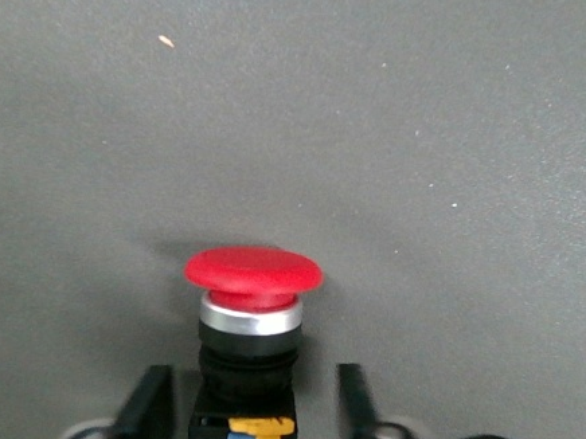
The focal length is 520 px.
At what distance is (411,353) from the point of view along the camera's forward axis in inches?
6.89

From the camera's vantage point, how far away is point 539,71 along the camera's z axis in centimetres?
16.5

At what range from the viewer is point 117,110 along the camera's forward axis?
6.33 inches

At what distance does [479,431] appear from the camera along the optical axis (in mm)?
180

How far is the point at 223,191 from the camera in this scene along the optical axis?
165 mm

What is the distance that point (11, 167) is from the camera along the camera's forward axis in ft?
0.530

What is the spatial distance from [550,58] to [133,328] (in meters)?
0.160

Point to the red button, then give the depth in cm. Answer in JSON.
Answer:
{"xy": [252, 333], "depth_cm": 13.9}

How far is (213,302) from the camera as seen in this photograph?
0.141m

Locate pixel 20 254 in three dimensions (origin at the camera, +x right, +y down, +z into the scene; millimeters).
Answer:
(-87, 11, 165)

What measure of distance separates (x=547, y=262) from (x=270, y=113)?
4.08 inches

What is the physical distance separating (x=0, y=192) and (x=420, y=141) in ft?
0.438

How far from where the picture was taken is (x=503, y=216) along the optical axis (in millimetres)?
170

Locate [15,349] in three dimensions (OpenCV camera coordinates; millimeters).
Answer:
(-91, 43, 169)

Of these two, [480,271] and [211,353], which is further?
[480,271]

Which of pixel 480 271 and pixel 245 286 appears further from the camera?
pixel 480 271
